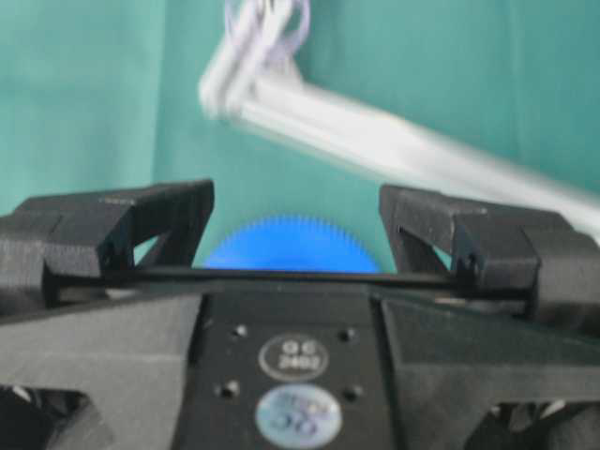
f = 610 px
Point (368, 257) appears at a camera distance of 369 millimetres.
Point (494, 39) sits 398 millimetres from the camera.
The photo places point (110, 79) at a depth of 385 millimetres.
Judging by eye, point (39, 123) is 379 millimetres from the camera.
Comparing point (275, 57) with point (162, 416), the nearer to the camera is point (162, 416).
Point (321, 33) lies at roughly 395 millimetres from the camera.
